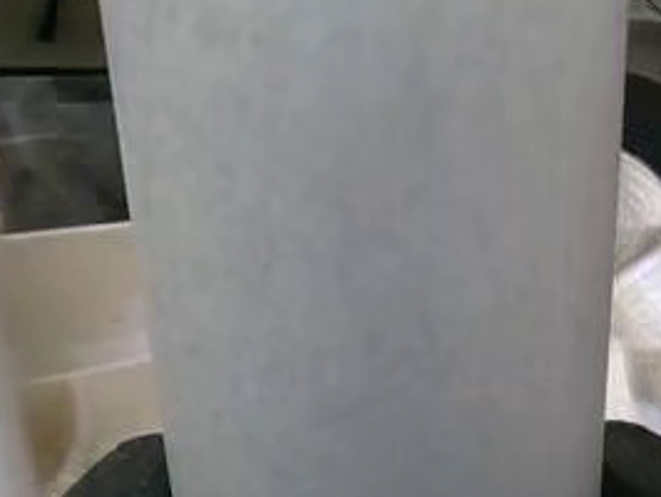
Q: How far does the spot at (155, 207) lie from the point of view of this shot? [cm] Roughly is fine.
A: 7 centimetres
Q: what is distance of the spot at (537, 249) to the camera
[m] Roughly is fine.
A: 0.07 metres
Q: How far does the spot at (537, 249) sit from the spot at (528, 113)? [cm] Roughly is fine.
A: 1 centimetre
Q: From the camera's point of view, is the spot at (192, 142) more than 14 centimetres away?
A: nope
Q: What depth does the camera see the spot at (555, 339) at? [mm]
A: 69 millimetres
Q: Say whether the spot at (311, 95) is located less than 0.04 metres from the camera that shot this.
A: nope
